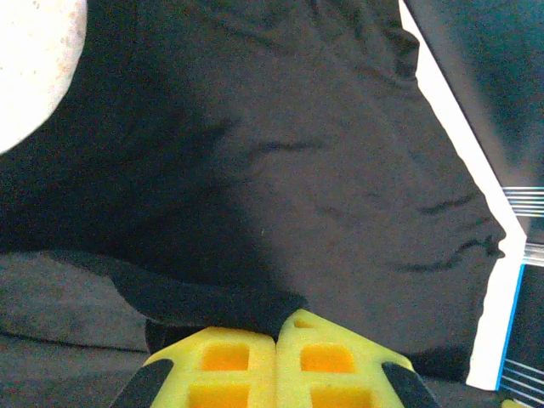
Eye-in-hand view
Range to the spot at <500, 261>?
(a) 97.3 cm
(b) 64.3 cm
(b) 64.3 cm
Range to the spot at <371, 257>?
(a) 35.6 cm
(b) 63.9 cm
(a) 35.6 cm
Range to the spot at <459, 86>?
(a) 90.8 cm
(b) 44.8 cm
(b) 44.8 cm
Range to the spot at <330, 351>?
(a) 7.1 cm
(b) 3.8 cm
(a) 7.1 cm
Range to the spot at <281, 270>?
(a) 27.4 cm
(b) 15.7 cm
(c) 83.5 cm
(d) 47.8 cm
(a) 27.4 cm
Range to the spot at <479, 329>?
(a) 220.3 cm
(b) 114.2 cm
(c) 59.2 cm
(c) 59.2 cm
